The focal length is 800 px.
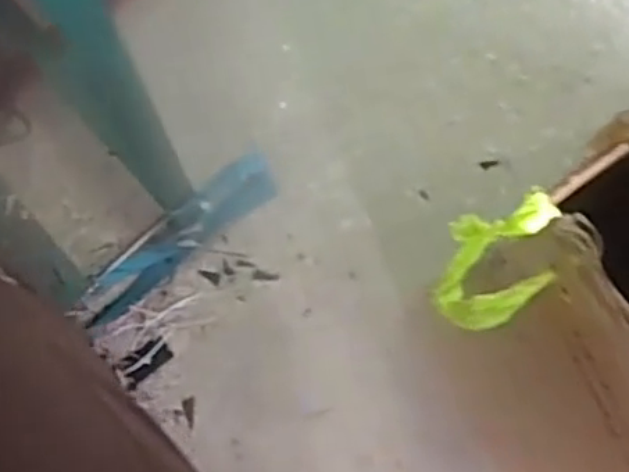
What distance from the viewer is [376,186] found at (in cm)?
105.1

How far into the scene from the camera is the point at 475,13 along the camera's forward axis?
112.0 cm

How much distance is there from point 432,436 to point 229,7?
598 millimetres

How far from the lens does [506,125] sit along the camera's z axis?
1.095 meters

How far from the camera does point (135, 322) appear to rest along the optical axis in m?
0.987

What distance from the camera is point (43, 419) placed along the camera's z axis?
407 millimetres

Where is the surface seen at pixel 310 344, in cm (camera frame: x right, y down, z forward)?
(-1.0, 12.8, 101.5)

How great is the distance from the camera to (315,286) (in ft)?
3.345

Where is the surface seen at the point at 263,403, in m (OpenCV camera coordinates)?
(-0.066, 0.195, 1.005)

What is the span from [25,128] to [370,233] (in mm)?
458

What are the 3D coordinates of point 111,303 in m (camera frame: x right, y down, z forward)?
(-0.250, 0.081, 0.985)

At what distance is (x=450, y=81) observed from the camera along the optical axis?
1.096 metres

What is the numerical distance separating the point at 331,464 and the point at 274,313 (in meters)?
0.182

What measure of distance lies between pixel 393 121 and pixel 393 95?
37mm

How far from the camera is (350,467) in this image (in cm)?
99.2

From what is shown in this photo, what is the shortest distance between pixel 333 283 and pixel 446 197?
0.604 feet

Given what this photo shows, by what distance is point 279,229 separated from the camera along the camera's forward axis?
3.363 ft

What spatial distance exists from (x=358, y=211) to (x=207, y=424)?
12.47 inches
